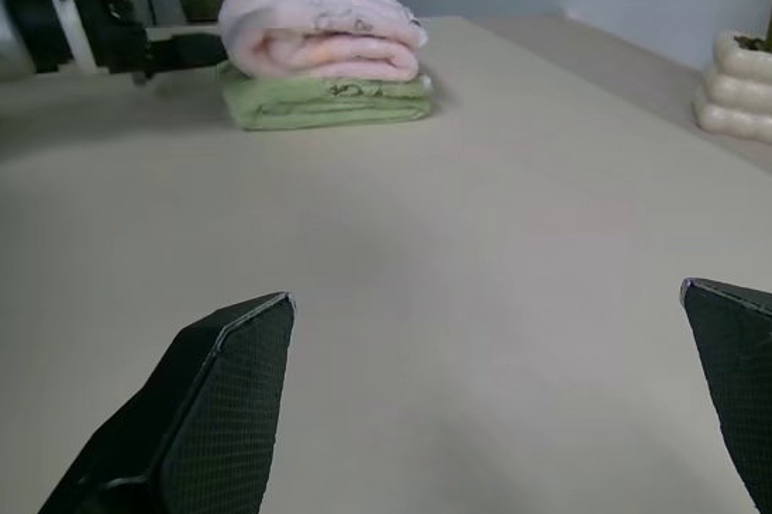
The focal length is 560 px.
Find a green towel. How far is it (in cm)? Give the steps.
Position in the image: (290, 103)
Endpoints: (224, 95), (429, 108)
Size in pixels = √((429 - 224)² + (108 - 95)²) = 205 px
Physical size ≈ 17.0 cm
Depth = focal length · physical size / size in pixels = 560 · 17.0 / 205 = 46.4 cm
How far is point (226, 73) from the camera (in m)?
0.451
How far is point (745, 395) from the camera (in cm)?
8.1
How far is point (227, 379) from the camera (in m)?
0.071
